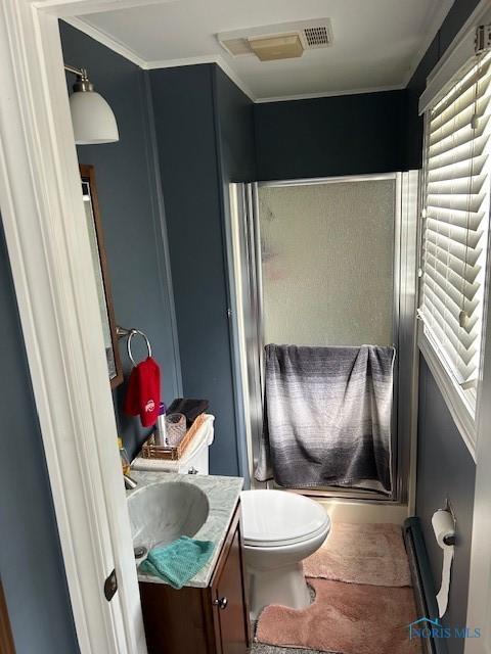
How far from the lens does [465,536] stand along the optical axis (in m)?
1.39

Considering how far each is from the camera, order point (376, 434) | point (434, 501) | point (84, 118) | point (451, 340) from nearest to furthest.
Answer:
point (84, 118) → point (451, 340) → point (434, 501) → point (376, 434)

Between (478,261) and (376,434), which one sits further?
(376,434)

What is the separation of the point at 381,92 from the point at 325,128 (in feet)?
1.11

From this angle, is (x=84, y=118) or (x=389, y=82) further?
(x=389, y=82)

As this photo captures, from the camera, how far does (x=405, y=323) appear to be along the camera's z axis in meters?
2.42

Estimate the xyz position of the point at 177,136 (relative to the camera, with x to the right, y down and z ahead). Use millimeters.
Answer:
(-288, -808, 2148)

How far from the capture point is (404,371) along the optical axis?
2.45m

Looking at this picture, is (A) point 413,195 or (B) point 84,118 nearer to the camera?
(B) point 84,118

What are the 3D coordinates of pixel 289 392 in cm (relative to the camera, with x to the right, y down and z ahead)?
(23, 35, 266)

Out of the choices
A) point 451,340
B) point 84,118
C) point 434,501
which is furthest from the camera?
point 434,501

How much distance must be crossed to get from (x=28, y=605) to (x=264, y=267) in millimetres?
1905

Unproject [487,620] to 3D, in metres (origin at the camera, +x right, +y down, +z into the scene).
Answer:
(0.41, 0.50, 0.86)

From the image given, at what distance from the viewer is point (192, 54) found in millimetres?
1982

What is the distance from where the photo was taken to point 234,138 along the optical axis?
94.8 inches

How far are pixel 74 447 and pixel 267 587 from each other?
1592mm

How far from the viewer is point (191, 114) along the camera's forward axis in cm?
211

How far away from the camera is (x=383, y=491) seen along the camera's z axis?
8.87 ft

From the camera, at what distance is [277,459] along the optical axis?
275cm

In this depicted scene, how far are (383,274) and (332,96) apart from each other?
3.60 ft

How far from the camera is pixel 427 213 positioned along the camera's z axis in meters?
2.09

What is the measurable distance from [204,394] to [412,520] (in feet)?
3.91

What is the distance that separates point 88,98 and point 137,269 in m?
0.80
